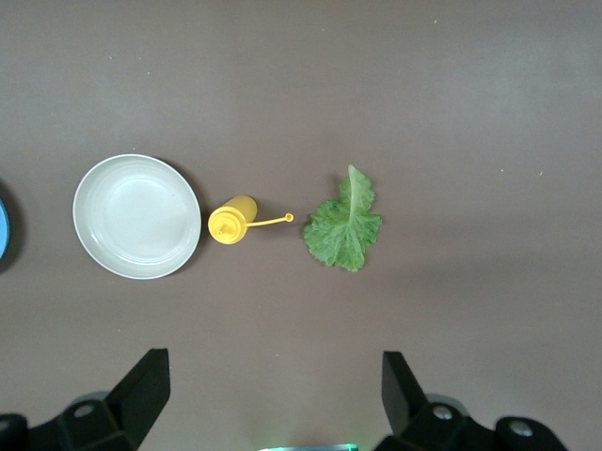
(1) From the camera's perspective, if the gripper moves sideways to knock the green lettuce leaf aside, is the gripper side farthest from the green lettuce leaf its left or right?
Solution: left
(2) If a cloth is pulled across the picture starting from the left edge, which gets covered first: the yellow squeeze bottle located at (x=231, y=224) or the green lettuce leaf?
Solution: the yellow squeeze bottle
